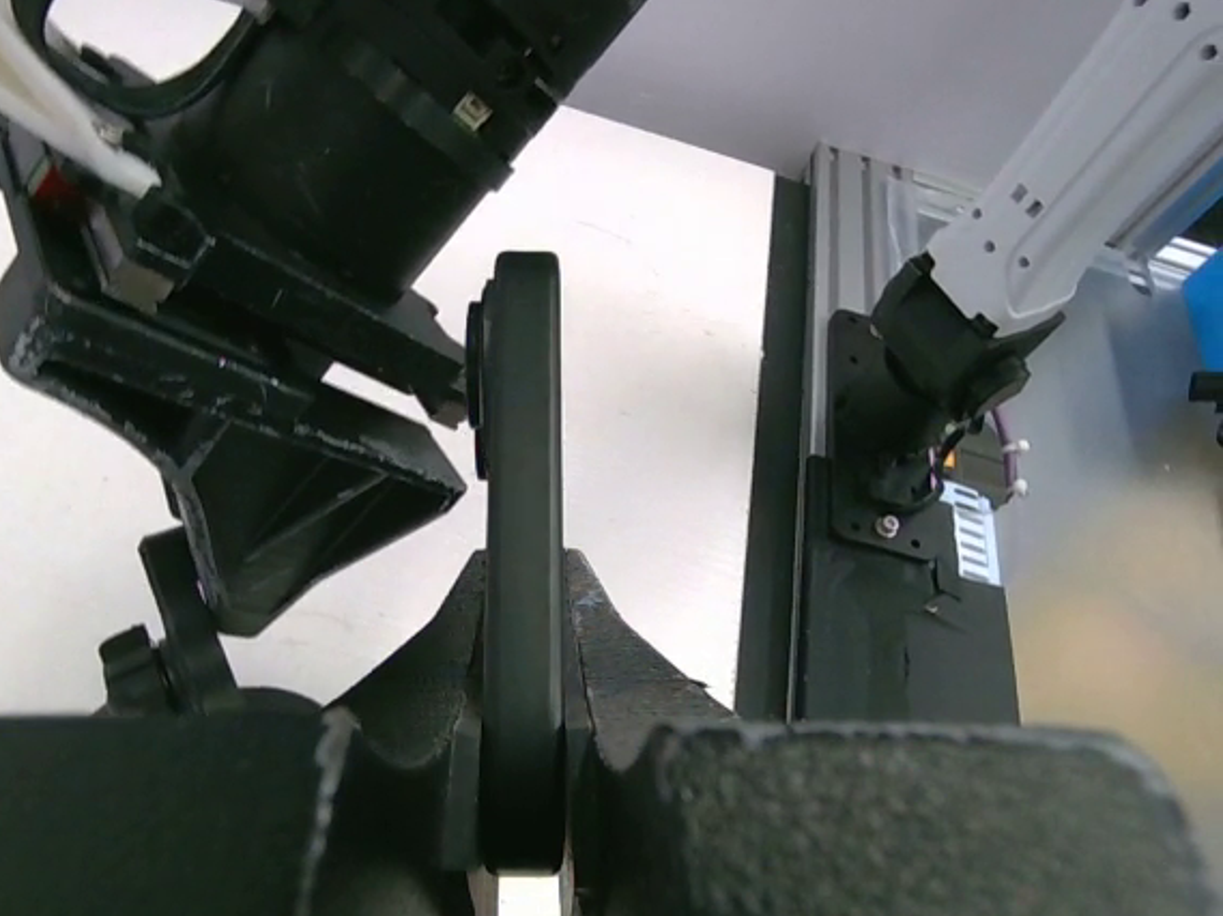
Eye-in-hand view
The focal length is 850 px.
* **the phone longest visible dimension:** 6.7 cm
